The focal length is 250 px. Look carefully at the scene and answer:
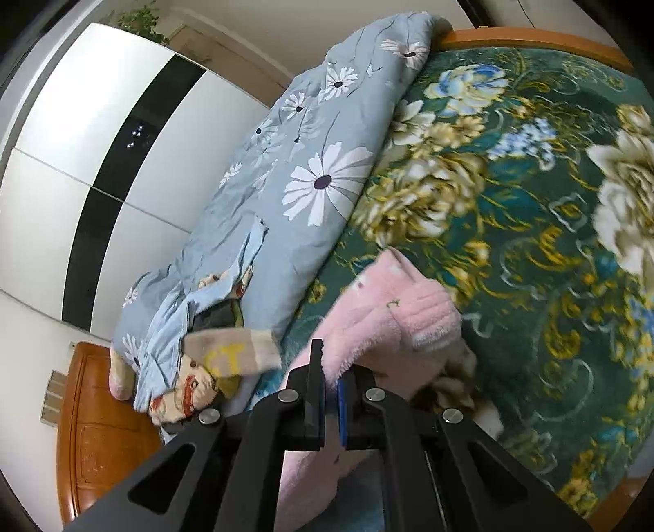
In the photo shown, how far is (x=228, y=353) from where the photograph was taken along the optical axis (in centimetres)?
44.1

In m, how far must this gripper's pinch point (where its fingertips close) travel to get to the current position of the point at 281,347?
0.349

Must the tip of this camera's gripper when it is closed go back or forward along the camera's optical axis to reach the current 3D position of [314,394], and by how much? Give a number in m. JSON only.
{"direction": "back", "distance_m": 0.046}

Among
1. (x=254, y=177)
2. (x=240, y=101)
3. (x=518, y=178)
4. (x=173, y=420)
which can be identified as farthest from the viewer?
(x=240, y=101)

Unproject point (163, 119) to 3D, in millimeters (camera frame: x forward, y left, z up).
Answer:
(1034, 976, 974)

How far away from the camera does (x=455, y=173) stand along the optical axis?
30.5cm

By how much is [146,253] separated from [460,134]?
1.725 meters

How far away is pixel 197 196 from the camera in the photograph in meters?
1.389

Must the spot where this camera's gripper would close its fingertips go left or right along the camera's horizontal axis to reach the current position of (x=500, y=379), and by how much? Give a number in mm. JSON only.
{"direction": "right", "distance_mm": 177}

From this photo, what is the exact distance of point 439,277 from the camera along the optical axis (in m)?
0.286

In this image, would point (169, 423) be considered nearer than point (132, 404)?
Yes

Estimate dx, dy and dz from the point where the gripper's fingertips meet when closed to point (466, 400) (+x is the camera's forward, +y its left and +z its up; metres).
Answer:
(0.085, -0.148, -0.090)

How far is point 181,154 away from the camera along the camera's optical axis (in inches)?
47.62

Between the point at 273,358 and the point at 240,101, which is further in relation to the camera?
the point at 240,101

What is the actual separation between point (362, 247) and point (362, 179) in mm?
134

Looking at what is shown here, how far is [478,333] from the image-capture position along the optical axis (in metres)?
0.231

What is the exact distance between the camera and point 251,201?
0.742 m

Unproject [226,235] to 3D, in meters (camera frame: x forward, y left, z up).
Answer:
(0.813, 0.346, 0.161)

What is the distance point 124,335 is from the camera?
2.632 feet

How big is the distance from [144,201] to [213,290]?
122.3cm

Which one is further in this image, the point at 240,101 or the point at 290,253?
the point at 240,101

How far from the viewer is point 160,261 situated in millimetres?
1408

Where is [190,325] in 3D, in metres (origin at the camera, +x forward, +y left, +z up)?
(0.474, 0.288, -0.094)

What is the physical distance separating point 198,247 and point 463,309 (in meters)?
1.064

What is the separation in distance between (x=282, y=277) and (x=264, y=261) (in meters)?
0.101

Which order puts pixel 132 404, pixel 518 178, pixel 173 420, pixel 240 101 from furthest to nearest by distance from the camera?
pixel 240 101 > pixel 132 404 > pixel 173 420 > pixel 518 178

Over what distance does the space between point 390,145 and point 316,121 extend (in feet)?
0.776
